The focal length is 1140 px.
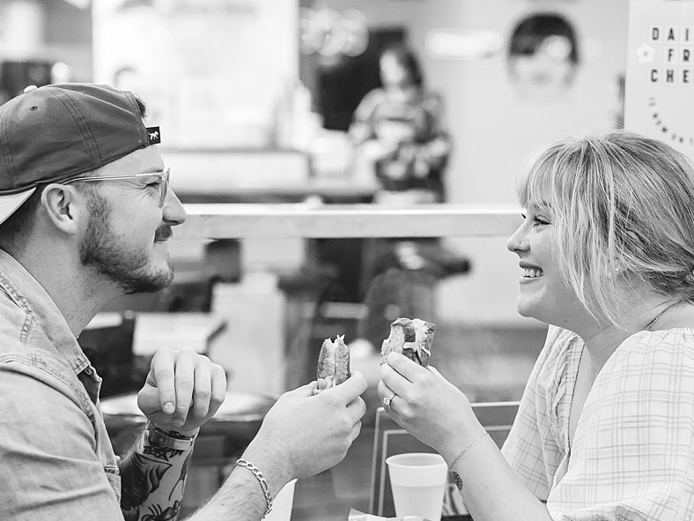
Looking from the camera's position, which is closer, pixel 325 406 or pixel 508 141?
pixel 325 406

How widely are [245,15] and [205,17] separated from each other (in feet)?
0.92

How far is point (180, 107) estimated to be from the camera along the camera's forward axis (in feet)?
25.0

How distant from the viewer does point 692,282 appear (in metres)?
1.73

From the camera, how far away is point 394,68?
863 cm

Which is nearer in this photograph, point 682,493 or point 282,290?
point 682,493

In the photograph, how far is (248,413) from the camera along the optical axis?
251cm

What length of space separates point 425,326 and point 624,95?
1.04 m

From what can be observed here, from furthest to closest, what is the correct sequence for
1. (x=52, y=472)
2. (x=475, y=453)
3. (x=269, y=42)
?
(x=269, y=42)
(x=475, y=453)
(x=52, y=472)

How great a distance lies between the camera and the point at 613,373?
1.59 meters

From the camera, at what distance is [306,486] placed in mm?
2567

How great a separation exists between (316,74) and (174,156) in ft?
7.36

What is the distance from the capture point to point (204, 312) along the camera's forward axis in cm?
302

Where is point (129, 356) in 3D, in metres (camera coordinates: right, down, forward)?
(-0.51, 0.23, 2.70)

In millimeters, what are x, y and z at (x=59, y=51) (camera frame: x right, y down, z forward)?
(-2023, -1470, 8145)

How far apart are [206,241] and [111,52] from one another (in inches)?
216

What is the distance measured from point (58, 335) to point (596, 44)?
7647mm

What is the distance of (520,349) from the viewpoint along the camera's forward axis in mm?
3478

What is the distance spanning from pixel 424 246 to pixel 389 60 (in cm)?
331

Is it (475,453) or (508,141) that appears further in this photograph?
(508,141)

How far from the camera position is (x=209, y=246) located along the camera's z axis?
10.1ft

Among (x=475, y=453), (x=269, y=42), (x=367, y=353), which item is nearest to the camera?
(x=475, y=453)

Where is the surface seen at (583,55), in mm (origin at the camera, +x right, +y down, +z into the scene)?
(1799, -1554, 8630)
